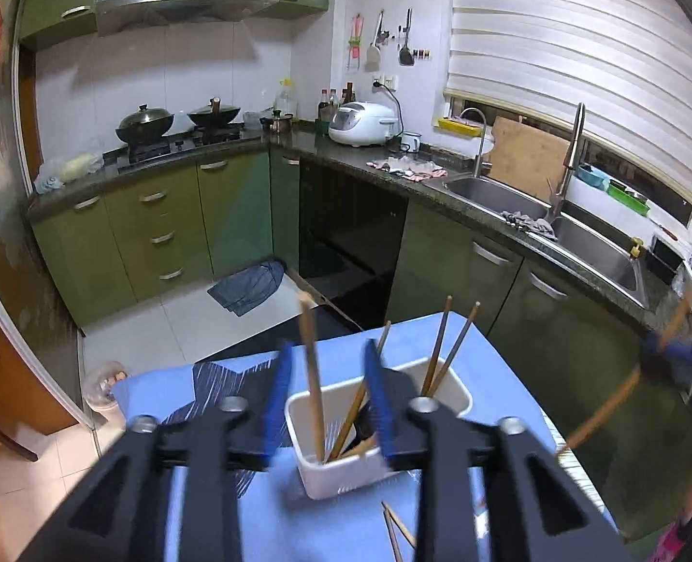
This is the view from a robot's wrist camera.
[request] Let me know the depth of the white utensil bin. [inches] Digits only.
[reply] 9.3
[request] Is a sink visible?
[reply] Yep
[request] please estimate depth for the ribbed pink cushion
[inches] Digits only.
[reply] Not visible
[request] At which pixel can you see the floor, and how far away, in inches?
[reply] [193, 323], 55.0 in
